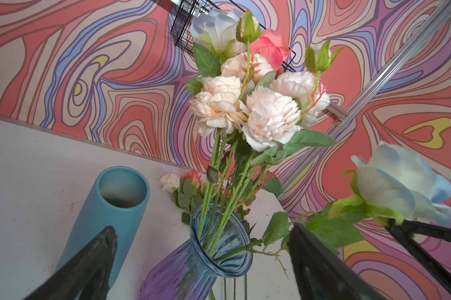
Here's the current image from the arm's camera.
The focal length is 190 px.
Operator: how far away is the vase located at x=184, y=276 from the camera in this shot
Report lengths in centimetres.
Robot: Estimated at 27.1cm.
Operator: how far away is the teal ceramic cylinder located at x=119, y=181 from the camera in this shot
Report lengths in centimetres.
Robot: Estimated at 27.4cm.
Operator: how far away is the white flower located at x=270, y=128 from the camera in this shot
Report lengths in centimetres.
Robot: Estimated at 18.7cm.
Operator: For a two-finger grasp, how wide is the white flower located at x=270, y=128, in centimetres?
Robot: Around 4.7cm across.
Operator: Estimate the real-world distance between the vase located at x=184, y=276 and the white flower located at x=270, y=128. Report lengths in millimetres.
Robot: Roughly 238mm.
